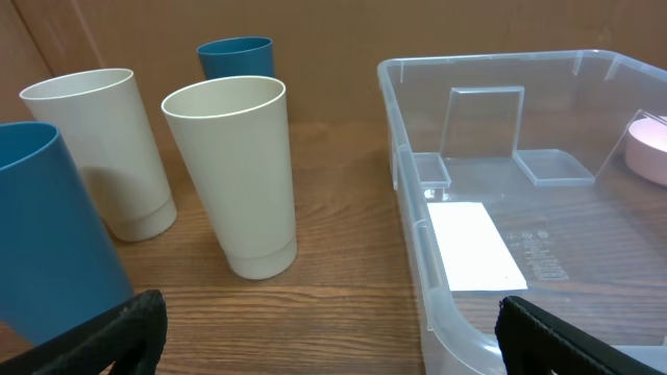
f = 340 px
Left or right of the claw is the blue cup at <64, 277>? Left
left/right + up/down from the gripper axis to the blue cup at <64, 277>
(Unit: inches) Left 6.9 in, down 3.0 in
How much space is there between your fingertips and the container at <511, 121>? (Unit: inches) 16.5 in
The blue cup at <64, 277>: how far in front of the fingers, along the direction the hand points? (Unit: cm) 9.9 cm
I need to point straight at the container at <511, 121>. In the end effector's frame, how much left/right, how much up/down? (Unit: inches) Right 8.8 in, down 1.6 in
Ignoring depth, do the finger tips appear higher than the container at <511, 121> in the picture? No
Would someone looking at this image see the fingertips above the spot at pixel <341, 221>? No
